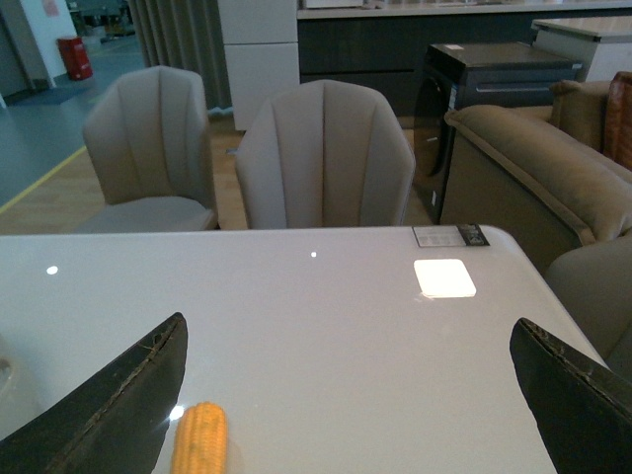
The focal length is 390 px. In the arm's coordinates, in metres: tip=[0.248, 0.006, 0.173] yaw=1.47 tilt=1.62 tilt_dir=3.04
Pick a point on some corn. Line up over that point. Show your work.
Corn: pixel (201, 440)
Spot straight below the gripper: below the image
Error right in the image ≈ -0.119 m
Error up in the image ≈ 0.152 m
Image right, in the arm's axes = (cos(yaw), sin(yaw)) = (cos(1.47), sin(1.47)) = (0.101, 0.995)
Image up, in the arm's axes = (-sin(yaw), cos(yaw)) = (-0.995, 0.101)
Move = error right × image right + error up × image up = -0.119 × (0.101, 0.995) + 0.152 × (-0.995, 0.101) = (-0.163, -0.103) m
Target = tip + move = (0.248, 0.006) + (-0.163, -0.103) = (0.085, -0.097) m
Length of the move = √((-0.163)² + (-0.103)²) = 0.193 m
Lined up before the move (within 0.02 m)? 0.193 ≥ 0.02, so no
